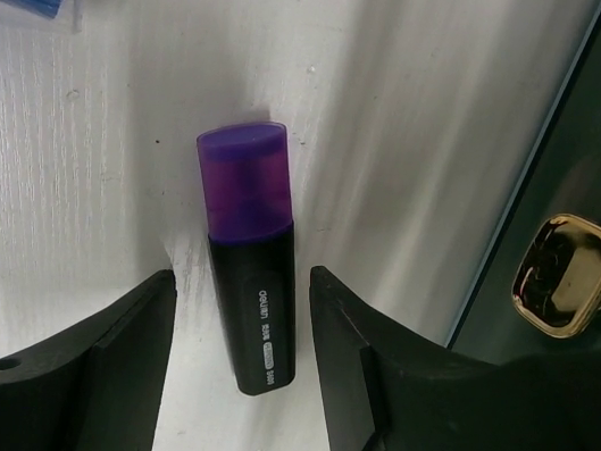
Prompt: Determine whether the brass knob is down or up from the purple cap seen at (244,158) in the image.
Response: down

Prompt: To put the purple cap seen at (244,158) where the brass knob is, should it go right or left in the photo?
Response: right

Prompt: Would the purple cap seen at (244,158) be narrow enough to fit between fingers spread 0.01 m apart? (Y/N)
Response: N

